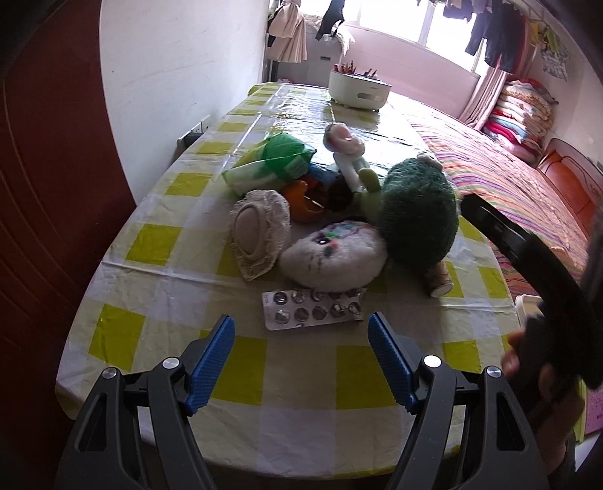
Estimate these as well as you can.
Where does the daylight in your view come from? The window at the back
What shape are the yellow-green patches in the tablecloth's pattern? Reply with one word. Square
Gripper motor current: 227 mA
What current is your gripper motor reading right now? 227 mA
Seen from the camera, which is farther off, the toys at (417, 215) or the spot at (262, 302)? The spot at (262, 302)
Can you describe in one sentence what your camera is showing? A two-fingered gripper with blue pads faces a table with a checked cloth, where plush items, a blister pack and other small things are piled, with a striped bed and hanging clothes behind.
